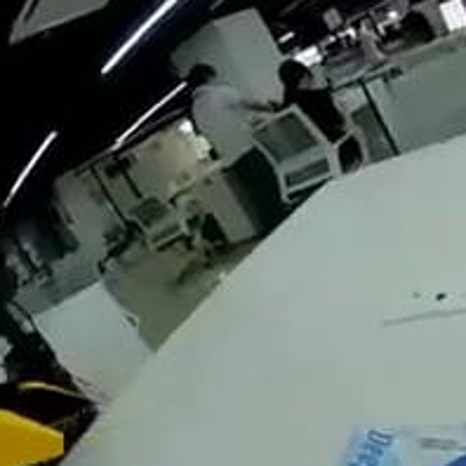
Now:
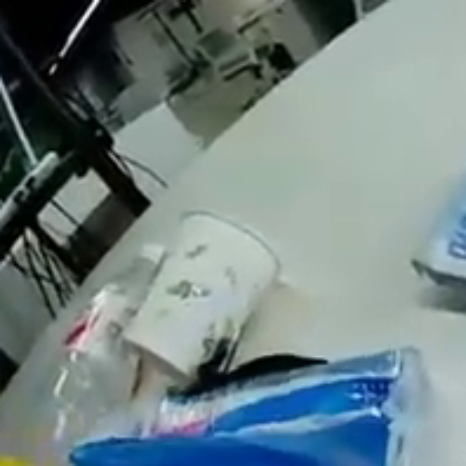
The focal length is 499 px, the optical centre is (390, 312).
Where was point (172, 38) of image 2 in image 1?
[109, 198]
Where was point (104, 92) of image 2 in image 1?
[45, 250]
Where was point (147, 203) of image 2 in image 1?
[89, 419]
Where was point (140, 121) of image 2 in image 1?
[77, 300]
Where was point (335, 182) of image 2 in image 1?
[245, 447]
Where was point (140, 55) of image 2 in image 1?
[79, 214]
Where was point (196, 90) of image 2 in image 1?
[132, 255]
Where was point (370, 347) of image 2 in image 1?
out of view
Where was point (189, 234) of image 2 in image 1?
out of view
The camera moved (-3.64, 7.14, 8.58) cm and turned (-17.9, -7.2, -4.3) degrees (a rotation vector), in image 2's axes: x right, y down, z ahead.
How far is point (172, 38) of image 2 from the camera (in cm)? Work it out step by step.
Same point in image 1: (109, 198)
Lens distortion: too large to triangulate
Depth ≈ 448.5 cm
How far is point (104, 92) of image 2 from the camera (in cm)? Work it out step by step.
Same point in image 1: (45, 250)
Lens distortion: too large to triangulate
Depth ≈ 434.9 cm
